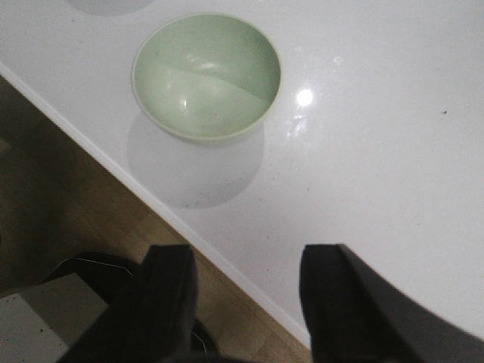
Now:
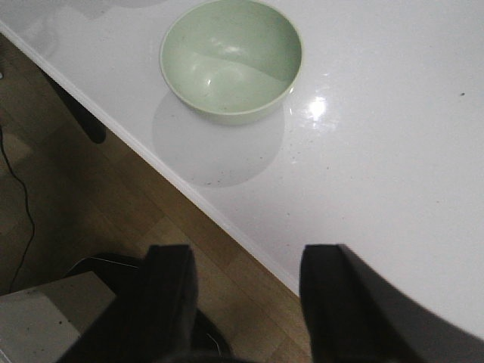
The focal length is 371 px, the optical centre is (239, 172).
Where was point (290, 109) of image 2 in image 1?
[271, 127]
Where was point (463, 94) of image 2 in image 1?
[445, 112]
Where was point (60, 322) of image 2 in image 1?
[41, 330]
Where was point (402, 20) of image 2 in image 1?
[385, 31]
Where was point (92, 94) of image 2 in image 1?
[64, 110]
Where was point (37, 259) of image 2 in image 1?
[19, 259]
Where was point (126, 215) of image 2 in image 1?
[110, 213]
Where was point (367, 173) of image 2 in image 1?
[347, 194]
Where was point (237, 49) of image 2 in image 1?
[215, 65]
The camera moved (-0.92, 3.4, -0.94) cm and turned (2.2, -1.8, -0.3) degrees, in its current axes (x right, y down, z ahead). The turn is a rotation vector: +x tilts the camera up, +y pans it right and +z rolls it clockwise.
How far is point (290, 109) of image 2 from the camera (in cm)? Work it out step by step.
In image 1: (271, 127)
Lens distortion: small
Corrected for the turn = (271, 127) rotated by (-2.2, 1.8, 0.3) degrees = (283, 141)
Parallax in y = 141 - 109 = 32 px
Pixels from centre = 141 - 172 = -31 px
Depth = (focal length × move down - pixels from centre × move ahead) / parallax = (371 × 3.4 - (-31) × (-0.94)) / 32 = (1261.4 - 29.14) / 32 = 1232.26 / 32 = 38.5 cm
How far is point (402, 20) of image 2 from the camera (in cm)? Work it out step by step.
In image 1: (385, 31)
Lens distortion: small
Corrected for the turn = (385, 31) rotated by (-2.2, 1.8, 0.3) degrees = (397, 46)
Parallax in y = 46 - 20 = 26 px
Pixels from centre = 46 - 172 = -126 px
Depth = (focal length × move down - pixels from centre × move ahead) / parallax = (371 × 3.4 - (-126) × (-0.94)) / 26 = (1261.4 - 118.44) / 26 = 1142.96 / 26 = 44.0 cm
